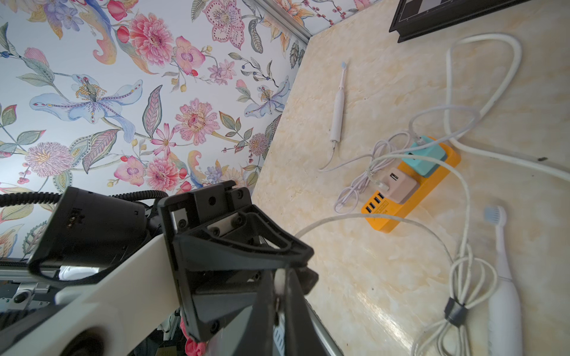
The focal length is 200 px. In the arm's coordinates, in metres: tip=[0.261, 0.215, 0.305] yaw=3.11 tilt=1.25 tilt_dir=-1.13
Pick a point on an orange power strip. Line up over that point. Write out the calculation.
Orange power strip: at (419, 195)
Where the gripper would land: (472, 296)
Error right in the image: about -0.010 m
Error up in the image: about 0.124 m
Image right, in the arm's axes = (cos(yaw), sin(yaw)) = (cos(3.11), sin(3.11)) = (-1.000, 0.032)
Image up, in the arm's axes = (-sin(yaw), cos(yaw)) = (-0.032, -1.000)
Move = error right * image right + error up * image up = -0.010 * (-1.000, 0.032) + 0.124 * (-0.032, -1.000) = (0.006, -0.124) m
Goal = tip + move = (0.261, 0.215) + (0.006, -0.124) = (0.267, 0.091) m
Distance to move = sqrt(0.006^2 + (-0.124)^2) = 0.124 m
Lined up before the move (within 0.02 m)? 0.124 >= 0.02, so no
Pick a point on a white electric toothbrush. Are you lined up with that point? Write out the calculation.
White electric toothbrush: at (502, 296)
Where the gripper would land: (472, 296)
Error right in the image: about 0.029 m
Error up in the image: about 0.000 m
Image right, in the arm's axes = (cos(yaw), sin(yaw)) = (cos(3.11), sin(3.11)) = (-1.000, 0.032)
Image up, in the arm's axes = (-sin(yaw), cos(yaw)) = (-0.032, -1.000)
Move = error right * image right + error up * image up = 0.029 * (-1.000, 0.032) + 0.000 * (-0.032, -1.000) = (-0.029, 0.001) m
Goal = tip + move = (0.261, 0.215) + (-0.029, 0.001) = (0.232, 0.216) m
Distance to move = sqrt((-0.029)^2 + 0.001^2) = 0.029 m
Lined up (within 0.02 m)? 0.029 >= 0.02, so no
